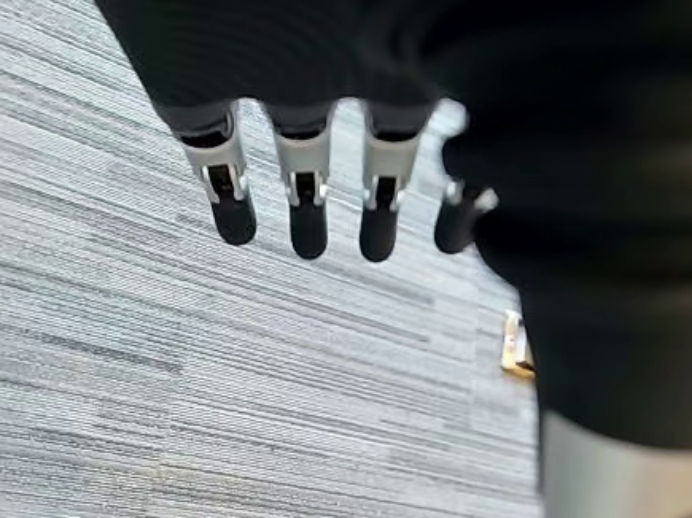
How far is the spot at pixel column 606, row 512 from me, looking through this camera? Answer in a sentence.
It's roughly 61 millimetres from the lens.
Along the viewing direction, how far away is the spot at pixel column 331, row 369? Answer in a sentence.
The depth is 718 millimetres.
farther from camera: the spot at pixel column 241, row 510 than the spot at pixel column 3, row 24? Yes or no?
no
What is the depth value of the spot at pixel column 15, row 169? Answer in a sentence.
I'd estimate 650 millimetres.
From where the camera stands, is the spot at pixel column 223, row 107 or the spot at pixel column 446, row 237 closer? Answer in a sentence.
The spot at pixel column 223, row 107 is closer.
